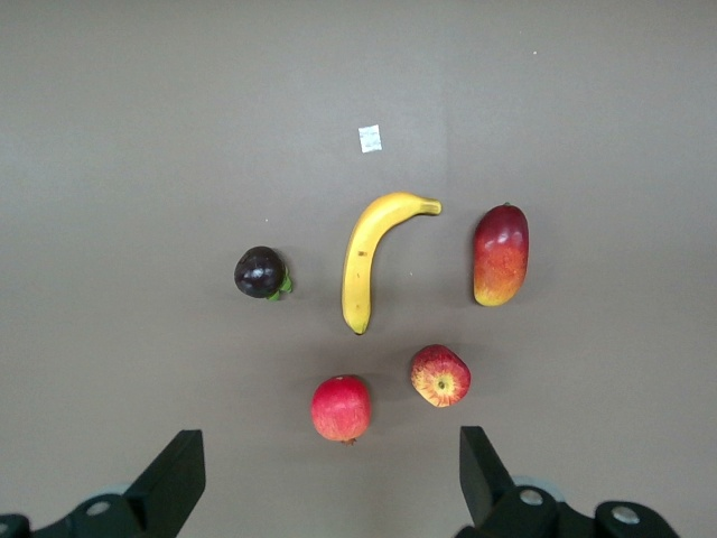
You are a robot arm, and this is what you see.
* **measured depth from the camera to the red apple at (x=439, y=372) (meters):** 0.512
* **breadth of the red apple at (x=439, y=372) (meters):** 0.073
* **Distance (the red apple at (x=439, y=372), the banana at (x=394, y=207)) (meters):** 0.201
